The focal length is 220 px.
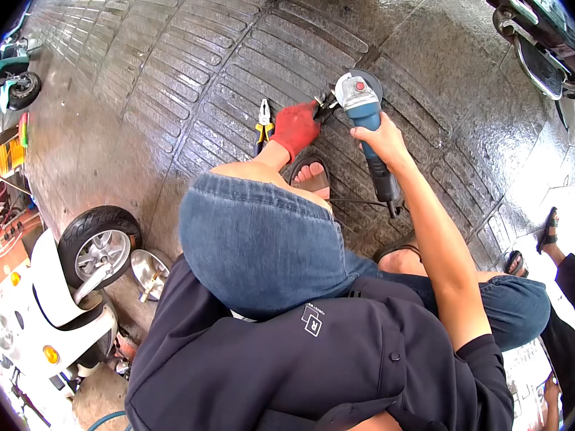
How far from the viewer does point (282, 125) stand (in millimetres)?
423

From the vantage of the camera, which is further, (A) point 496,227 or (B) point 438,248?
(A) point 496,227

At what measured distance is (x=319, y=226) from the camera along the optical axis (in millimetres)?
185

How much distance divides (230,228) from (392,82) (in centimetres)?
53.0

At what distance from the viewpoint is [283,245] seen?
0.15 meters

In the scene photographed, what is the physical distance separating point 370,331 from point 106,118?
39.52 inches

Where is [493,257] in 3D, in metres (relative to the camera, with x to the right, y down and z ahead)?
(0.801, 0.165, 0.569)

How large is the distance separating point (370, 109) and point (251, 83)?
0.31m

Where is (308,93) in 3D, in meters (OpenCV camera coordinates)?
(0.048, -0.296, 0.477)

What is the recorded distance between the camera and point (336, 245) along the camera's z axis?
20.7cm

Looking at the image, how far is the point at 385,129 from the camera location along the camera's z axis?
1.191 feet

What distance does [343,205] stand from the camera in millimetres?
576

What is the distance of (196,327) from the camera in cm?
17.9

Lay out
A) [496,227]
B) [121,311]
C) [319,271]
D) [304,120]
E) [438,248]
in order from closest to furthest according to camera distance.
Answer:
[319,271], [438,248], [304,120], [496,227], [121,311]

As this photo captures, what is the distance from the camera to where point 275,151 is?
39.7 centimetres

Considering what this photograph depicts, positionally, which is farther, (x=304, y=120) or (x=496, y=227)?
(x=496, y=227)

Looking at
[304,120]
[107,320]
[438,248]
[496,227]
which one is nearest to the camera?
[438,248]

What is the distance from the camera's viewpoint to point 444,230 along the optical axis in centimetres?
28.0

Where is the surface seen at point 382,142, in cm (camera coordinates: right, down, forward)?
(16.9, -13.1, 35.4)

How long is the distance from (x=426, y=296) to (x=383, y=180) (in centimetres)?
24.4

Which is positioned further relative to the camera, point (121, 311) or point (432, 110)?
point (121, 311)

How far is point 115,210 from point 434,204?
2.789 ft

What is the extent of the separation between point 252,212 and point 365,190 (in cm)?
47.4
